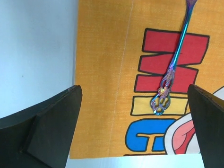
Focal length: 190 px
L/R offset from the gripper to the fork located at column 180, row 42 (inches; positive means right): +2
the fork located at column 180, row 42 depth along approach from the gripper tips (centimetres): 6
